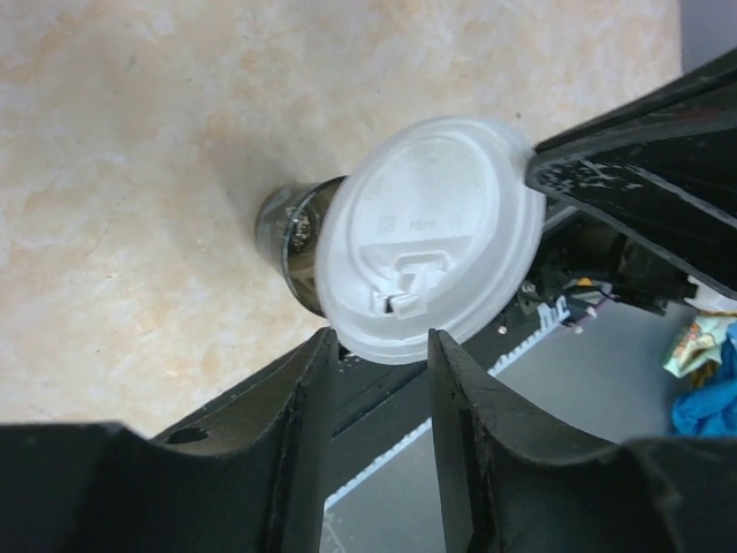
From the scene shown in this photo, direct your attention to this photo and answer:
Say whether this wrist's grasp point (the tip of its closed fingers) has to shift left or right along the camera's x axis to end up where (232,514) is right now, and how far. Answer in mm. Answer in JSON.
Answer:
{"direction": "left", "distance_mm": 19}

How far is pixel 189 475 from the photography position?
45mm

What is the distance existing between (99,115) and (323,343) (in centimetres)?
25.3

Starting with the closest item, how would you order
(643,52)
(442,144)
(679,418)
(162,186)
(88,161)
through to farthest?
(442,144), (88,161), (162,186), (643,52), (679,418)

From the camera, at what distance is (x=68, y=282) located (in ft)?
1.025

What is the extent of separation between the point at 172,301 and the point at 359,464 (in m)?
0.236

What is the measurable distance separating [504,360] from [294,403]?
48.1cm

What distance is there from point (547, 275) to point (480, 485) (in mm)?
481

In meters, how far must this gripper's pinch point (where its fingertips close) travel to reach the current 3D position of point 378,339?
0.031

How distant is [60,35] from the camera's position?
281 mm

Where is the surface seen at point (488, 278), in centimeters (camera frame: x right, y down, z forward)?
(4.7, 0.1, 19.1)

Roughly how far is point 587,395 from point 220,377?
485mm

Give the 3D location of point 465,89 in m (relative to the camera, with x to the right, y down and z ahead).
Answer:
(0.086, -0.165, 0.435)

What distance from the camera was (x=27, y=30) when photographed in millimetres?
273

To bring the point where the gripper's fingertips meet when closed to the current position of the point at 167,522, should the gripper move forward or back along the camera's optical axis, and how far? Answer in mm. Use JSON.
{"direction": "back", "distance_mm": 103}

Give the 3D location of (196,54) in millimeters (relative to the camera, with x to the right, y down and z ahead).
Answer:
(-110, -142, 319)

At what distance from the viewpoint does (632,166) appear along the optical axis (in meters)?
0.148

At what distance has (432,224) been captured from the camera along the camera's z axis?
18.0 cm

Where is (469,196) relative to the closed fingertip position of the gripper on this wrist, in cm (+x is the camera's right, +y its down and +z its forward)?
(3.3, -4.9, 3.3)

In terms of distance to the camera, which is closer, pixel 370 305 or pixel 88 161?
pixel 370 305

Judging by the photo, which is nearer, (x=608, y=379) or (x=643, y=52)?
(x=643, y=52)

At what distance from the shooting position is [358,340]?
0.566 feet

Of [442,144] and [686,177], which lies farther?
[442,144]

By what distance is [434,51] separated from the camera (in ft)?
1.341

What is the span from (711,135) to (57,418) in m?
0.379

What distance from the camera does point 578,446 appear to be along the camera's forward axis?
0.210 feet

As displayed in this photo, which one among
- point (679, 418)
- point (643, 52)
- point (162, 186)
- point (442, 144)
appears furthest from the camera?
point (679, 418)
